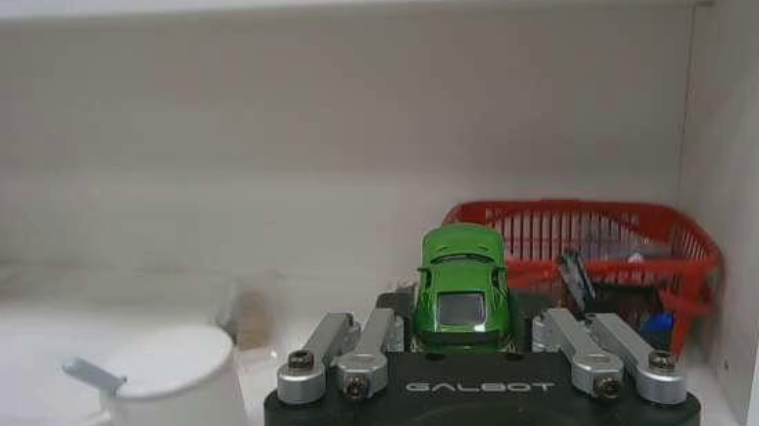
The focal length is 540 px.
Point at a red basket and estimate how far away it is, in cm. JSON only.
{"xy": [541, 229], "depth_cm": 62.5}
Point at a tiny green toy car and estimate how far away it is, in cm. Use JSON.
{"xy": [461, 312], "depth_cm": 17.9}
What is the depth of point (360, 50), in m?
0.614
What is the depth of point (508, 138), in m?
0.614
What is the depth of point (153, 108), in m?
0.678
